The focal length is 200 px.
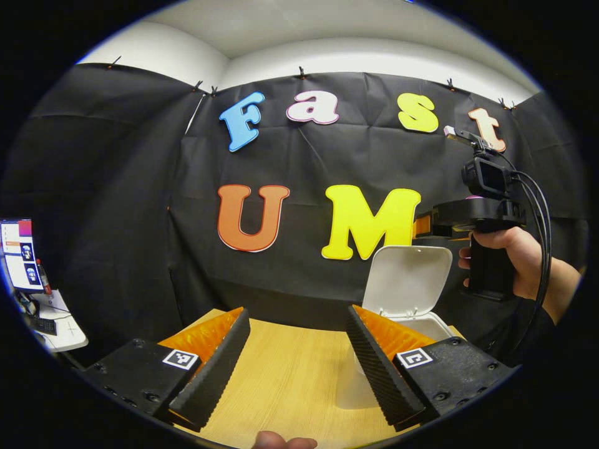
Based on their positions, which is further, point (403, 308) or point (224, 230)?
point (224, 230)

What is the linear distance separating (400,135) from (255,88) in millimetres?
671

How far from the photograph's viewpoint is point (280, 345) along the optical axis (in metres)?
0.514

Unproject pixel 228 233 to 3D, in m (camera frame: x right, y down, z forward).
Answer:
(-0.261, 0.037, 0.702)

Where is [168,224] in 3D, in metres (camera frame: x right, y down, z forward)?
(-0.542, -0.005, 0.701)

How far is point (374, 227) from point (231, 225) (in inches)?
19.83

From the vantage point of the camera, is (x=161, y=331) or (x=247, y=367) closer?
(x=247, y=367)

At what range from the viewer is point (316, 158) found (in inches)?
26.11

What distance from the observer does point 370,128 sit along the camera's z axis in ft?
2.053

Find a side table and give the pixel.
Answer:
(70,338)

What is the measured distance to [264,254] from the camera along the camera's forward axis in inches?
26.71

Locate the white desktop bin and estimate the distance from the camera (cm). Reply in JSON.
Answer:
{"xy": [431, 324], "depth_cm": 29.6}

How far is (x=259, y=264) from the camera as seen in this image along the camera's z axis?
680 mm

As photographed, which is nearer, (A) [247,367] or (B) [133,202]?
(A) [247,367]

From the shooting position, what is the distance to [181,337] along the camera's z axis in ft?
0.264

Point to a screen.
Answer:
(19, 252)

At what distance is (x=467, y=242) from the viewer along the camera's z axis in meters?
0.541

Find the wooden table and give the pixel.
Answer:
[291, 380]

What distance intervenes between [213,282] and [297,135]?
0.723 meters

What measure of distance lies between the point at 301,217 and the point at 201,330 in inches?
22.96

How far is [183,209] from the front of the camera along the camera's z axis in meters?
0.701
